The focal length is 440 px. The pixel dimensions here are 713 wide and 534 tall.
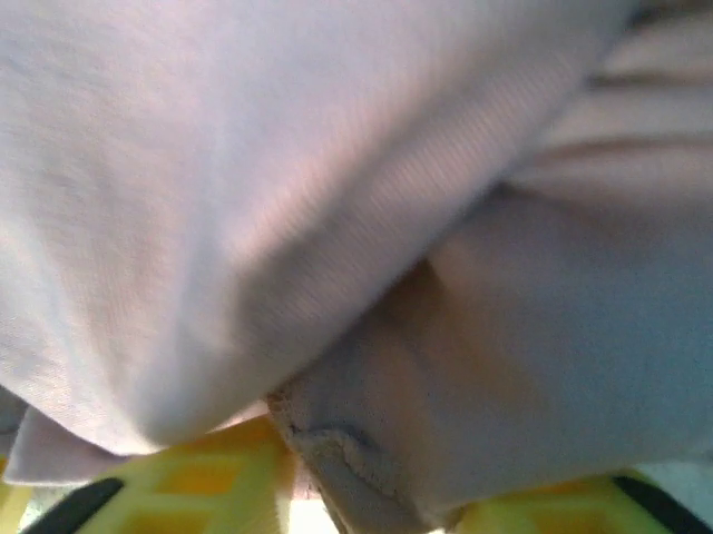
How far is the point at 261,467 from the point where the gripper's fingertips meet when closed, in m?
0.03

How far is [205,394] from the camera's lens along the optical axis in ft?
0.27

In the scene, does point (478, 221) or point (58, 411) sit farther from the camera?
point (58, 411)

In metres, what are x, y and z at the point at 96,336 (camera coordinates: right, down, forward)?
(-0.054, 0.013, 0.088)

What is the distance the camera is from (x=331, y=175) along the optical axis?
2.53 inches

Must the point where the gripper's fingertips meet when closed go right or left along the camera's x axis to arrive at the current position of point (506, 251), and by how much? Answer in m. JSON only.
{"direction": "right", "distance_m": 0.024}

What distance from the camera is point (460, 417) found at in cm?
7.0

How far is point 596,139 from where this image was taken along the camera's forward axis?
71 mm

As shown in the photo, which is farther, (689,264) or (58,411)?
(58,411)

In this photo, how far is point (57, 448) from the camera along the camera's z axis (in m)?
0.11

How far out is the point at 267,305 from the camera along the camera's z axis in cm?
7.3

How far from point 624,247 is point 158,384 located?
0.286 ft

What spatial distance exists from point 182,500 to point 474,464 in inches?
1.67

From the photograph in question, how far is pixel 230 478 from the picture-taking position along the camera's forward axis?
0.213ft

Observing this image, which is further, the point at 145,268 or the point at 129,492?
the point at 145,268

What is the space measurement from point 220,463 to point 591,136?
0.264 feet

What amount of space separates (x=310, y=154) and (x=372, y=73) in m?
0.01

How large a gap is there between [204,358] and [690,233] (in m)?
0.09

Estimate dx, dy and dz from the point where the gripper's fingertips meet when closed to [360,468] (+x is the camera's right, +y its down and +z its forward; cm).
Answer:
(-0.1, 0.0, -1.8)

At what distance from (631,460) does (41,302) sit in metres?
0.11

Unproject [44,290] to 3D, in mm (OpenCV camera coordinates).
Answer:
(-66, 4, 90)

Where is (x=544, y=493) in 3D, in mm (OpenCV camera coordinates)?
(26, 31, 60)

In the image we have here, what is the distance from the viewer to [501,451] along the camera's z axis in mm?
65

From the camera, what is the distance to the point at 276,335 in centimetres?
7.6
